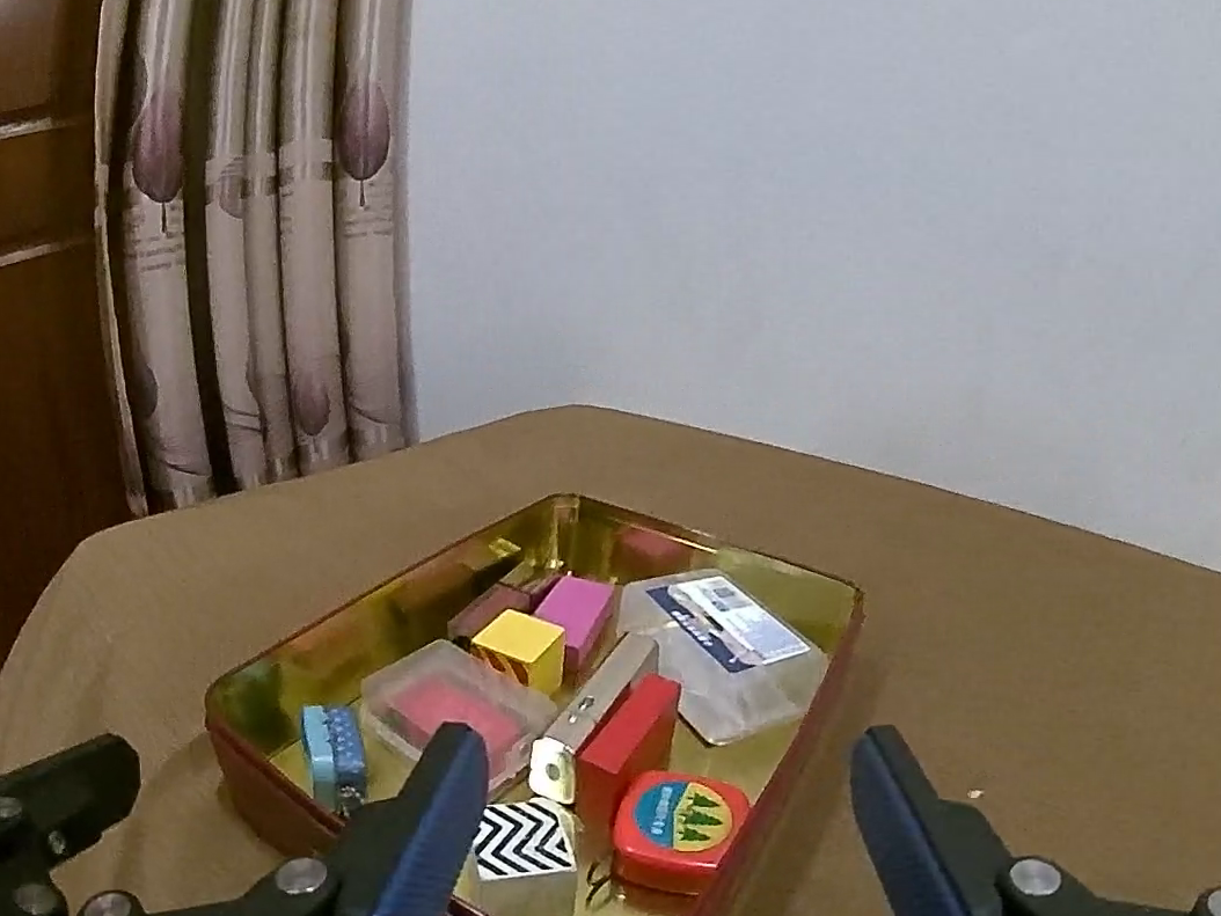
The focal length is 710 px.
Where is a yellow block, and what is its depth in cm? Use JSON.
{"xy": [520, 643], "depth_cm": 31.6}
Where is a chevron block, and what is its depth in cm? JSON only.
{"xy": [520, 847], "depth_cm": 21.0}
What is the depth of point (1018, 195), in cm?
52.7
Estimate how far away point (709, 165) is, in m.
0.660
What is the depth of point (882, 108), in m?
0.558
